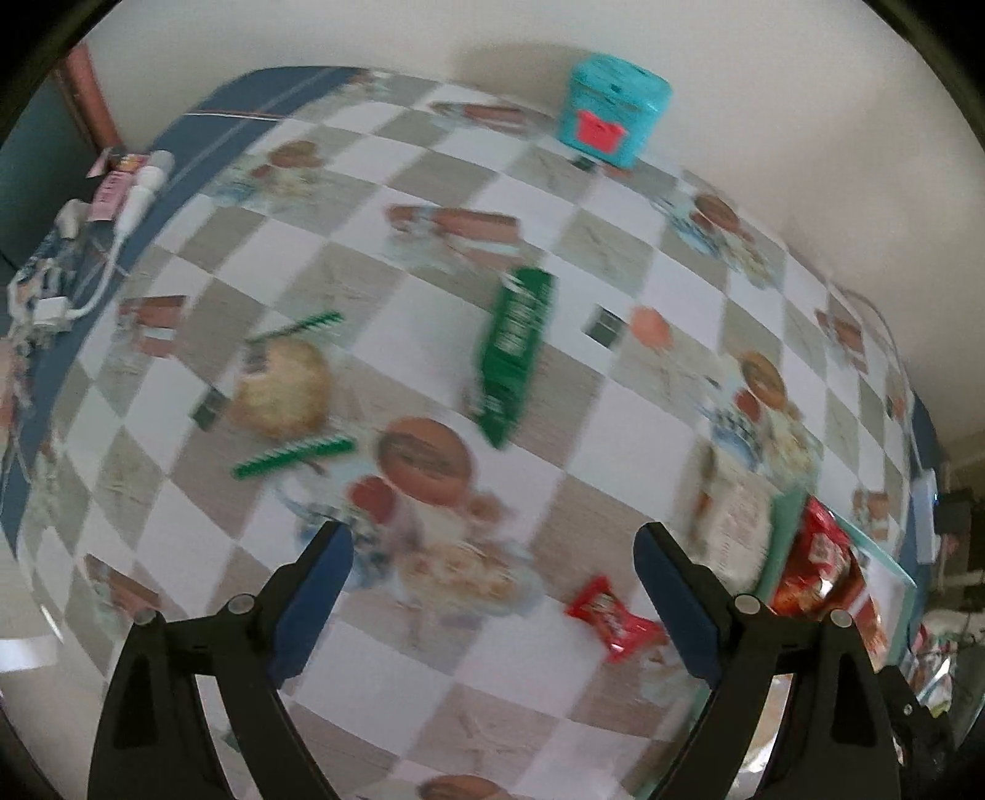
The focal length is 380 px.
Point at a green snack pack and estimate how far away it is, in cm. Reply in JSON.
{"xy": [508, 354], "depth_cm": 15.6}
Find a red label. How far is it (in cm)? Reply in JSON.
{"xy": [600, 134], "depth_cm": 23.8}
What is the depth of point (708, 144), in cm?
24.6
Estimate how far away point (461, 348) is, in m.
0.203
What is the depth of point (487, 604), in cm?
16.9
